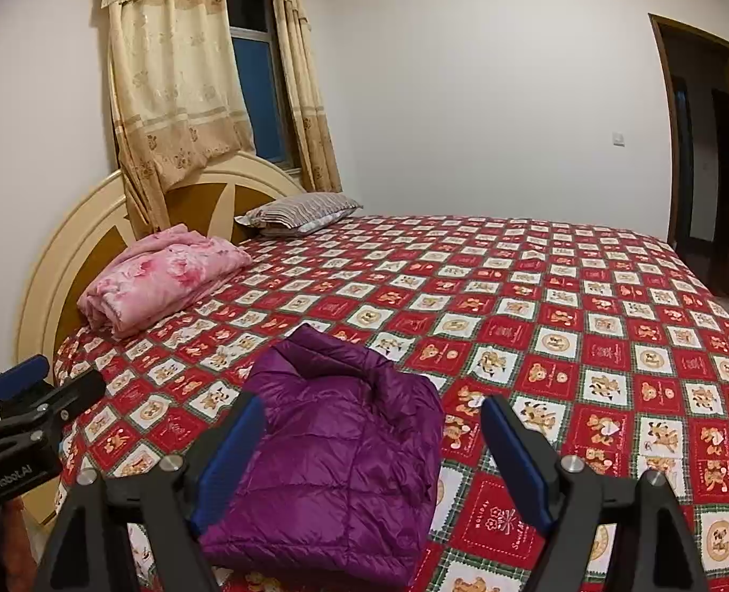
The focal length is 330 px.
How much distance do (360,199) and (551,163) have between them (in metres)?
1.478

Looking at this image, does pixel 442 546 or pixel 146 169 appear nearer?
pixel 442 546

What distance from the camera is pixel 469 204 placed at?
2.199 metres

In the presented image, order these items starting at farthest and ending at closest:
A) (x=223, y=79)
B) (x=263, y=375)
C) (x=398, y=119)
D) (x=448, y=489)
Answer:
1. (x=398, y=119)
2. (x=223, y=79)
3. (x=263, y=375)
4. (x=448, y=489)

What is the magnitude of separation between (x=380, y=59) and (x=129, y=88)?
181.2cm

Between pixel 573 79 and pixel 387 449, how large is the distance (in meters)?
2.419

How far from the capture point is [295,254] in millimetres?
1226

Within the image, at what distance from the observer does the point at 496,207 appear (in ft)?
6.922

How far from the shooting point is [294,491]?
23.8cm

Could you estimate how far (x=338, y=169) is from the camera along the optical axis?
2260 mm

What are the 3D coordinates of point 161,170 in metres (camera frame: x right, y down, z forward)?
(-0.849, -0.534, 1.107)

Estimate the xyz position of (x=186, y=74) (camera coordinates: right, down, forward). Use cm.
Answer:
(-83.5, -105.4, 110.5)

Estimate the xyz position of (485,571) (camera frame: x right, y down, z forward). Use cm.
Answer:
(10.8, 24.5, 20.0)

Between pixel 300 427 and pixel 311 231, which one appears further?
pixel 311 231

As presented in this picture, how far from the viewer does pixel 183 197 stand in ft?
4.173

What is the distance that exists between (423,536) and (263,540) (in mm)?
132

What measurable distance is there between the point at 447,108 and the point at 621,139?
4.110 ft

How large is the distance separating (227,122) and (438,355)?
1.545 m

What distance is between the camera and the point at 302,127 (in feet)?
6.086

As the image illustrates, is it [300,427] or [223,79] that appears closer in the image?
[300,427]

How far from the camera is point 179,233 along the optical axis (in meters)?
1.115

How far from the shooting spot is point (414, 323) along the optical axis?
64.1cm

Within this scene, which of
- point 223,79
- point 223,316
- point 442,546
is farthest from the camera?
point 223,79
